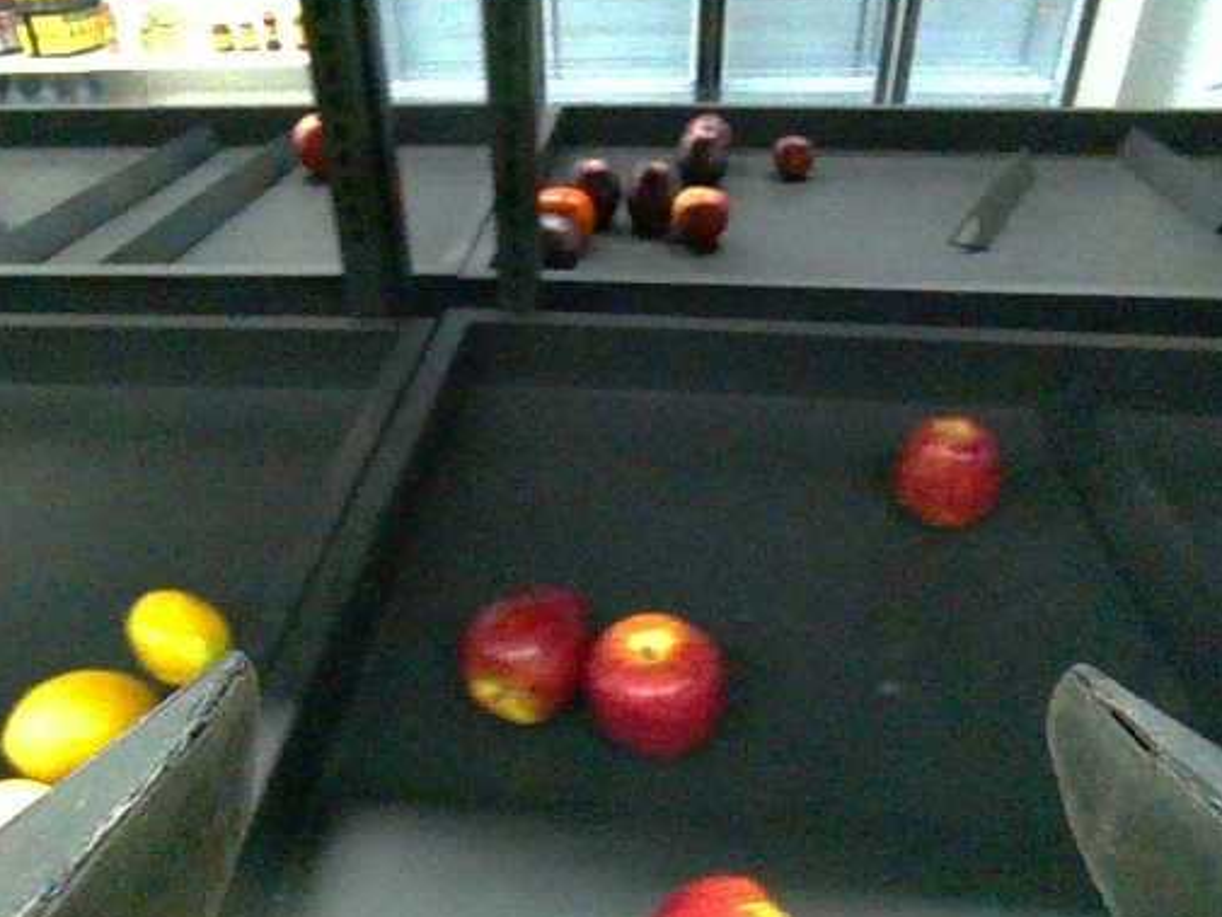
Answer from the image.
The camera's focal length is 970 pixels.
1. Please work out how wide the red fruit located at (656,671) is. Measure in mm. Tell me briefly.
Something like 84 millimeters.
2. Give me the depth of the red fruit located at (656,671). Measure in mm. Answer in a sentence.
Its depth is about 576 millimeters.
